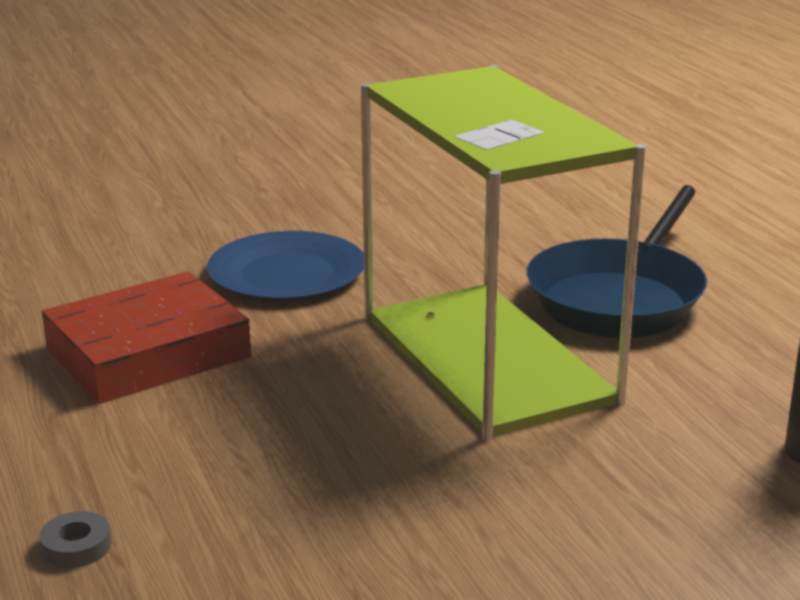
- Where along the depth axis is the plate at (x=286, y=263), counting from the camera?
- about 198 cm
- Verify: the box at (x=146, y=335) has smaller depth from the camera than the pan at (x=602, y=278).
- yes
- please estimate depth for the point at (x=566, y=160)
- about 145 cm
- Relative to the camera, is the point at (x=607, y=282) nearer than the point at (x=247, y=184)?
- yes
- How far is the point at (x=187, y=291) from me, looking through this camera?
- about 178 cm
